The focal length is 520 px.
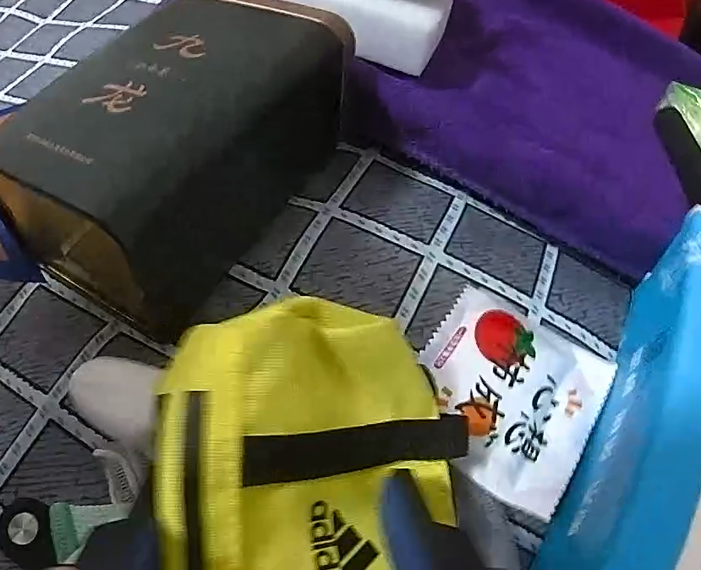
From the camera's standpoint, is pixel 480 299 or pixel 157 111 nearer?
pixel 157 111

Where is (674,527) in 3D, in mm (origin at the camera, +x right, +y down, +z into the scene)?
(74, 50, 90)

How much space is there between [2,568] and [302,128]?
0.176 metres

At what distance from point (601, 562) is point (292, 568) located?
0.219 ft

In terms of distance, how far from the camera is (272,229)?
191 millimetres

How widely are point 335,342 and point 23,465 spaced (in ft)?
0.361

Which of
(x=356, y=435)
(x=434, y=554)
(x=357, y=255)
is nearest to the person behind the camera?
(x=434, y=554)

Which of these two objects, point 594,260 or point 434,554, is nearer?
point 434,554

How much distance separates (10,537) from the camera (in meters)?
0.117

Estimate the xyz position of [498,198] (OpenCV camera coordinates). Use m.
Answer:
(0.059, -0.035, 0.199)

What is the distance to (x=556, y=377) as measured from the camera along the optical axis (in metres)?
0.162

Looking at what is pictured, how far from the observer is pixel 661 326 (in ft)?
0.445

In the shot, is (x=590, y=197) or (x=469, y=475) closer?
(x=469, y=475)

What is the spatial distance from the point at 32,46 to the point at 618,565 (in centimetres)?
37.8

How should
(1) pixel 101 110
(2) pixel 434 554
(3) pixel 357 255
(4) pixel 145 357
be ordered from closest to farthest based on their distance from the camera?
(2) pixel 434 554 → (1) pixel 101 110 → (4) pixel 145 357 → (3) pixel 357 255

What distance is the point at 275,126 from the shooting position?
0.519ft

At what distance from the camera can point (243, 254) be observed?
183 mm

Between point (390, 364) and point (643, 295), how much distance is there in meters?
0.113

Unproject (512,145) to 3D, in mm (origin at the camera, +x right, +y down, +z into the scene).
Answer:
(60, -52, 181)

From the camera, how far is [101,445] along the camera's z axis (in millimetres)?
142

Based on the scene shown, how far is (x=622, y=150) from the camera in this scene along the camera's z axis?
24.1cm

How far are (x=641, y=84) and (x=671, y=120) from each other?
4.7 cm

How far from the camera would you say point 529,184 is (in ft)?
0.606
